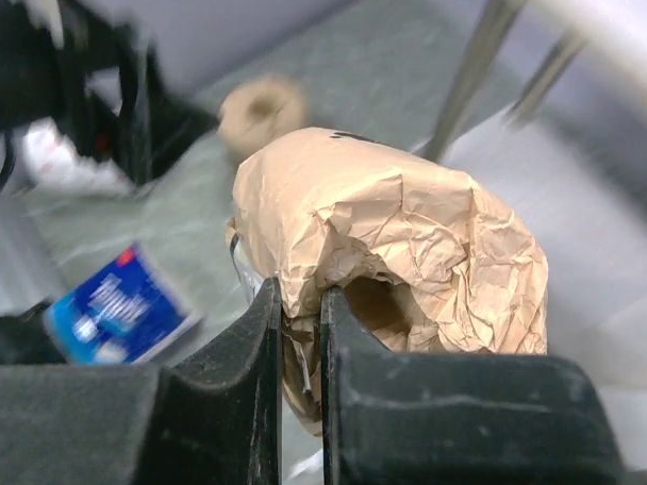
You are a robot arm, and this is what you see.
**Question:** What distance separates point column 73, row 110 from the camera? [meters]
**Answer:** 0.229 m.

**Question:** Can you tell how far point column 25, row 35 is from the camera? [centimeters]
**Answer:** 21.0 cm.

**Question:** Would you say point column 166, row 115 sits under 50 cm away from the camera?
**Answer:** Yes.

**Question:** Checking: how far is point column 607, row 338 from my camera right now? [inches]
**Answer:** 16.6 in.

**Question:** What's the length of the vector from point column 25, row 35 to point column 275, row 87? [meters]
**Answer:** 0.300 m.

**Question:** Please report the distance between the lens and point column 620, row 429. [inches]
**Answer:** 15.9 in.

